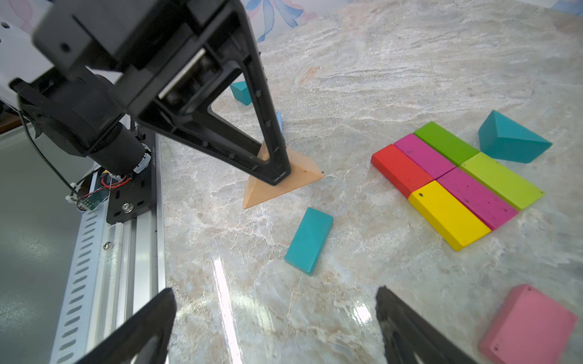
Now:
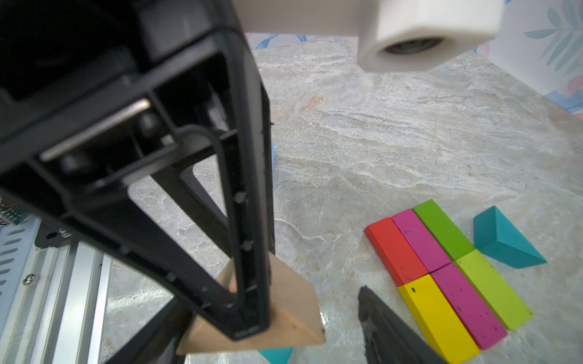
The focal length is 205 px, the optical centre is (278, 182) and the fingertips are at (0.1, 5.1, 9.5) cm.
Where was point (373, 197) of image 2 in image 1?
[376, 134]
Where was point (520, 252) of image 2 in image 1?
[523, 142]
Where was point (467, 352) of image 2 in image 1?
[478, 233]
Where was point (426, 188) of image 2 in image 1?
[427, 116]
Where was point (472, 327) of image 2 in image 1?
[481, 213]
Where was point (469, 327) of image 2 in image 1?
[478, 213]
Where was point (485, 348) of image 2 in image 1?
[497, 228]
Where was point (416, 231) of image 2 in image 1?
[418, 149]
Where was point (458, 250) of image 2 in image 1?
[462, 156]
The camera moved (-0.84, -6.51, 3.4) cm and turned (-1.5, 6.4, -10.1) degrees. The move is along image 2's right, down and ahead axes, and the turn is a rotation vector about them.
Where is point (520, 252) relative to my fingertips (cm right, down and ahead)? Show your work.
Match in image 1: (523, 142)
Lens distortion: small, but non-square pixels can throw off triangulation
Depth ≈ 20.0 cm
Right of the camera ≈ 23.7 cm
Down from the camera ≈ 6.5 cm
From the fingertips = (right, down, depth) - fingertips = (23.7, 6.5, 20.0) - (0.1, 5.1, 9.5) = (23.6, 1.4, 10.5) cm
If I closed now, would that point be between the fingertips? no
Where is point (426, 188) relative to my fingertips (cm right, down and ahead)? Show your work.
Match in image 1: (427, 116)
Lens distortion: small, but non-square pixels can throw off triangulation
Depth ≈ 26.7 cm
Right of the camera = (x - centre x) * depth / focal length = (426 - 278) * 26.7 / 205 = 19.3 cm
Down from the camera = (y - centre y) * depth / focal length = (188 - 182) * 26.7 / 205 = 0.8 cm
From the fingertips = (right, down, depth) - fingertips = (19.3, 0.8, 26.7) - (0.1, 5.1, 9.5) = (19.2, -4.3, 17.2) cm
If I closed now, would that point be between the fingertips? no
